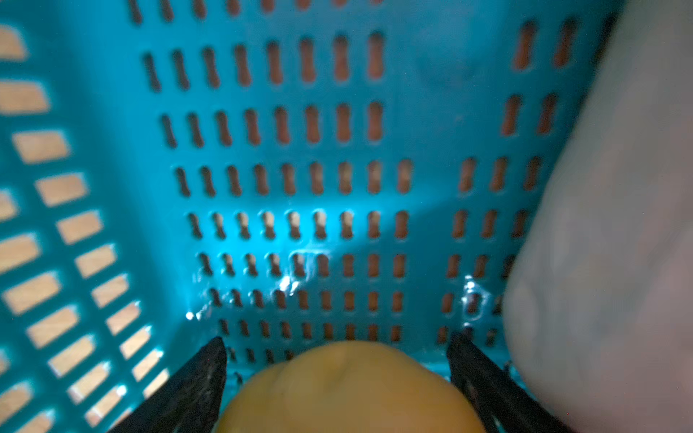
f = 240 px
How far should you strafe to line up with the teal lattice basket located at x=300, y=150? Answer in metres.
0.011 m to the left
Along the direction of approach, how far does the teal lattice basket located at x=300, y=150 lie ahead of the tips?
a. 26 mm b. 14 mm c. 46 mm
b. 14 mm
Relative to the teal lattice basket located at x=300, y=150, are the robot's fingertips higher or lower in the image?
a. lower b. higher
a. lower
